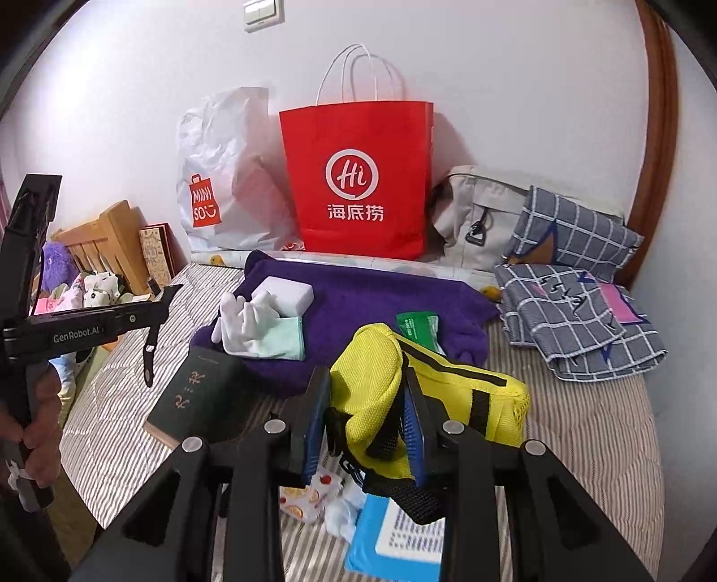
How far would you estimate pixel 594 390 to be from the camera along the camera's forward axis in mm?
262

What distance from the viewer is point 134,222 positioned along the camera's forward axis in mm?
687

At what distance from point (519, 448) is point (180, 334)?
465 millimetres

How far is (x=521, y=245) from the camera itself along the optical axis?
0.35 metres

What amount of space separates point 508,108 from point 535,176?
141 mm

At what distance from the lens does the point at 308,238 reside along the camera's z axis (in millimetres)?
502

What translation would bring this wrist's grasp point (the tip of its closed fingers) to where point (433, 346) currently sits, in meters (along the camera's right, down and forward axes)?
(0.081, 0.013, 0.189)

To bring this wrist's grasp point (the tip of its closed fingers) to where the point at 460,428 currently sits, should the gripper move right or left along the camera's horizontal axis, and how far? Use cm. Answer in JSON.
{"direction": "right", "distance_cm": 2.7}

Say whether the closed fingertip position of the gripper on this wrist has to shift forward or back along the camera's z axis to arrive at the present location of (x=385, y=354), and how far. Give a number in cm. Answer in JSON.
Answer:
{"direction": "back", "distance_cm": 2.0}

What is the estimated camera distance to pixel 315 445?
7.6 centimetres

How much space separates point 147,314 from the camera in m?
0.16

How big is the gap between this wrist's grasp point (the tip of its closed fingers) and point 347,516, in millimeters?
155

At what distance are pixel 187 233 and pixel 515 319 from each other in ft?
2.09

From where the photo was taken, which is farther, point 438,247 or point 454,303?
point 438,247

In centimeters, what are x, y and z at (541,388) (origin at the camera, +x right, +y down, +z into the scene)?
(21.9, 10.4, 28.0)

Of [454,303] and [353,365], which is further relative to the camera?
[454,303]

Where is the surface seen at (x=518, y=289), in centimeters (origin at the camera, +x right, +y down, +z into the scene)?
(20.1, -1.9, 32.0)

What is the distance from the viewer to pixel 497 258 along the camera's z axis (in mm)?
399

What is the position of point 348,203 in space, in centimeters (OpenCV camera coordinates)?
(-2.5, -16.4, 42.9)

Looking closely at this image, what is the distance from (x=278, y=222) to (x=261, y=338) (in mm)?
252

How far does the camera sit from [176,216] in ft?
2.20

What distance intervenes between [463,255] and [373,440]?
395mm

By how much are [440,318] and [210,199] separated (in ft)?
1.42

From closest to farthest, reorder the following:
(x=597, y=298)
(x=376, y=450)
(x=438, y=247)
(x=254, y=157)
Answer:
(x=376, y=450), (x=597, y=298), (x=254, y=157), (x=438, y=247)

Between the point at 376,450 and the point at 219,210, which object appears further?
the point at 219,210

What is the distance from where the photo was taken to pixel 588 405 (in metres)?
0.25

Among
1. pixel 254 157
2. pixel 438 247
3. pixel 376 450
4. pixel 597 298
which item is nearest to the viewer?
pixel 376 450
